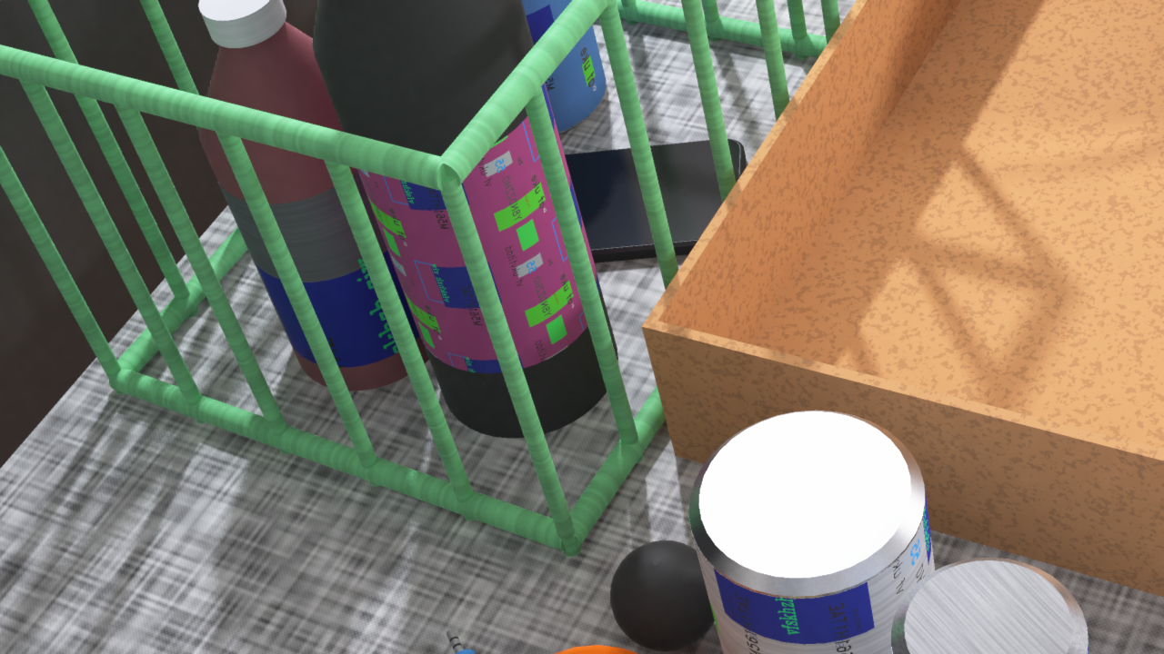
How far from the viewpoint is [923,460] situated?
698 mm

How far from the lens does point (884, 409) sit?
0.69 metres

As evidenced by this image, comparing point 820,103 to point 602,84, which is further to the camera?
point 602,84

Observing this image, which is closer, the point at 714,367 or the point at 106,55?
the point at 714,367

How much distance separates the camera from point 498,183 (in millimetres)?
706

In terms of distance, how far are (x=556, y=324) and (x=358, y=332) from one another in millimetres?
96

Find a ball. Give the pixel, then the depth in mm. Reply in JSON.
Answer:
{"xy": [661, 597], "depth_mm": 686}

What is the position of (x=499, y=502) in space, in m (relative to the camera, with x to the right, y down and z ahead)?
(-0.032, 0.068, 0.762)

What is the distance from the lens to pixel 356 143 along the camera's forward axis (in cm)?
62.9

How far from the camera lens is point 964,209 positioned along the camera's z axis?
83.5 centimetres

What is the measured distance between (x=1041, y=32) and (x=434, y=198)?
344 millimetres

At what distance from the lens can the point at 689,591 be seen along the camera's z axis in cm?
68.8

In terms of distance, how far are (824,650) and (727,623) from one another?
3.4 centimetres

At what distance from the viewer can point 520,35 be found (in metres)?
0.69

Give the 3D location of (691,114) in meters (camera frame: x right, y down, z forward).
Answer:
(0.051, -0.100, 0.919)

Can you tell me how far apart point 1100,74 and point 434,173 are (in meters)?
0.39

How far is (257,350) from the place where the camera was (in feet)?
2.85

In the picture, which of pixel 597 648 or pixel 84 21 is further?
pixel 84 21
